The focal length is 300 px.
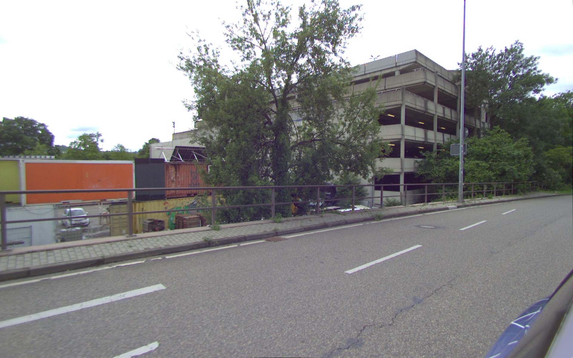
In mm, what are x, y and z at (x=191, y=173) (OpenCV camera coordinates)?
(-7378, -154, 23863)

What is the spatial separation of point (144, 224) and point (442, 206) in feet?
59.7

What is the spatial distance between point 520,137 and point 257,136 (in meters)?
31.6

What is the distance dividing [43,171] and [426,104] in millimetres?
30891

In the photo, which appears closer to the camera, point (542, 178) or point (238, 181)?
point (238, 181)

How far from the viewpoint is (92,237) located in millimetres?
22817

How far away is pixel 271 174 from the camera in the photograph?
11.6m

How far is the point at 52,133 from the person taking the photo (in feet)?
259

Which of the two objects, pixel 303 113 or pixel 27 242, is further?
pixel 27 242

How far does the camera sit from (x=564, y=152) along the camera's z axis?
3671 centimetres

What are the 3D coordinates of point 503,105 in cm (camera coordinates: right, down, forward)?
(2378, -733, 3199)

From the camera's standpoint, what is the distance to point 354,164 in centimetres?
1298

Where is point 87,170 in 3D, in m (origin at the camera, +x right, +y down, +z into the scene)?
(-12.50, -0.31, 19.02)

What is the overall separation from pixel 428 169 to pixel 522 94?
14770mm

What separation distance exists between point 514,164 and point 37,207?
33180 millimetres

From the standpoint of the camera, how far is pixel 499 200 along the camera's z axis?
62.0ft

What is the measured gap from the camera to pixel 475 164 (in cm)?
2311

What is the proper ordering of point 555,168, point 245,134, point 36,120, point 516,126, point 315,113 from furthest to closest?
point 36,120
point 555,168
point 516,126
point 315,113
point 245,134

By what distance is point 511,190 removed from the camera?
25291 mm

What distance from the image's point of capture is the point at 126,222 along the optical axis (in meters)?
20.7

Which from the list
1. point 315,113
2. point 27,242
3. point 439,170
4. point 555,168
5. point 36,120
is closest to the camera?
point 315,113

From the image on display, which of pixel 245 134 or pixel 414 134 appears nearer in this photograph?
pixel 245 134

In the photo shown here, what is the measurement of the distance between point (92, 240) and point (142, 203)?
4675mm
